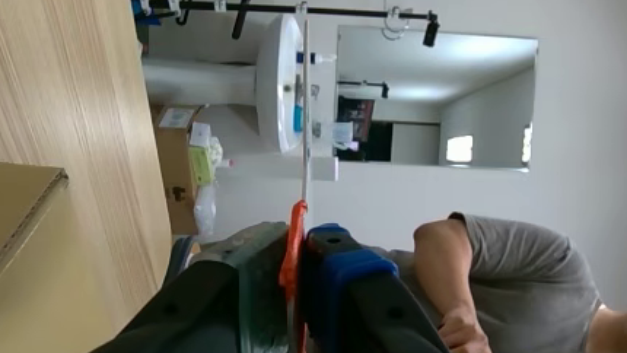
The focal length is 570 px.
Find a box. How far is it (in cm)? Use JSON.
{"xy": [171, 120], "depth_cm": 209.4}
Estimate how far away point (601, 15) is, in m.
2.48
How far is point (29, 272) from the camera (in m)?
0.14
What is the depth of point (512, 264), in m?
1.01
